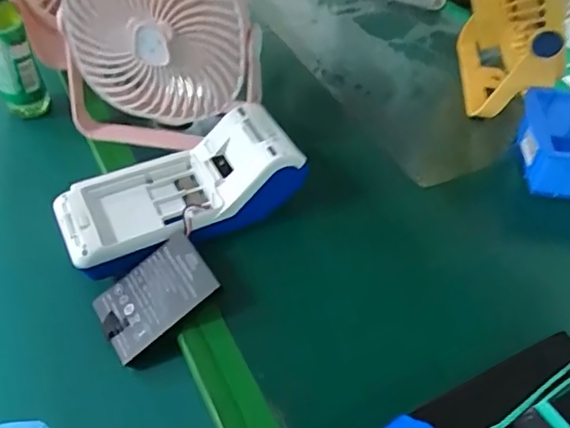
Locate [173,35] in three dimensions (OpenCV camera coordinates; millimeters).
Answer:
(-90, -144, 442)

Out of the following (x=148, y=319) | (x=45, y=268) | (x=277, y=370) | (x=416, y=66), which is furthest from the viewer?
(x=45, y=268)

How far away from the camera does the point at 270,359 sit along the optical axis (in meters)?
0.481

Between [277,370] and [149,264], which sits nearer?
[149,264]

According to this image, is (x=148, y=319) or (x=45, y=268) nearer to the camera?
(x=148, y=319)

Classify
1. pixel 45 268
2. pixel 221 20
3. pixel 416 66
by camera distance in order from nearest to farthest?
pixel 221 20 → pixel 416 66 → pixel 45 268

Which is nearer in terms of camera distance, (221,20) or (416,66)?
(221,20)

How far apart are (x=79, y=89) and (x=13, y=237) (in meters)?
0.274

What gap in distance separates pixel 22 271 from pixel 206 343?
434 millimetres

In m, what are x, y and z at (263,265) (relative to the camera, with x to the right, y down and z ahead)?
(-0.018, 0.044, 0.460)

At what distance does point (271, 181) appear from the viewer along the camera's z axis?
0.424m

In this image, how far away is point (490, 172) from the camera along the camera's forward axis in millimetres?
496

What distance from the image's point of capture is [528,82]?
0.511 meters

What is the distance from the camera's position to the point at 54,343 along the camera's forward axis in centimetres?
73.9

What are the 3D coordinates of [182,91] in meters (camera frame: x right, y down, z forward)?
(-0.097, -0.116, 0.519)

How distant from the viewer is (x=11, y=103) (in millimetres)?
539

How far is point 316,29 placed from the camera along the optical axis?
26.41 inches

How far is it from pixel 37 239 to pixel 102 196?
301 millimetres

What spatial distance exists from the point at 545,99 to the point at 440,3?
0.249m

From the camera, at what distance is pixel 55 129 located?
561 mm

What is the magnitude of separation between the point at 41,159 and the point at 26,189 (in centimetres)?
5.8

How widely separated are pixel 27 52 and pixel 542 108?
481mm

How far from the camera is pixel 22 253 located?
69.4 cm
